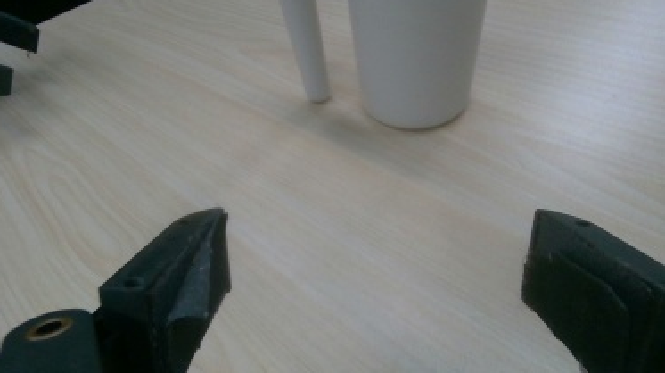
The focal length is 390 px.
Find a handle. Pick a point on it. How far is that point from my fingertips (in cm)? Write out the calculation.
Where the fingertips would meet: at (370, 231), depth ~ 11.2 cm
Handle: at (312, 70), depth ~ 24.7 cm
Forward = object depth - fingertip depth = 24.7 - 11.2 = 13.5 cm
Right of the fingertips ~ -2.6 cm
Down from the fingertips ~ -9.3 cm
Total distance = sqrt(forward**2 + right**2 + down**2) = sqrt(13.5**2 + (-2.6)**2 + (-9.3)**2) = 16.6 cm
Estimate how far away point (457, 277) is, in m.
0.173
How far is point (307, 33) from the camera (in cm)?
22.8
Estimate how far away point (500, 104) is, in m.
0.244
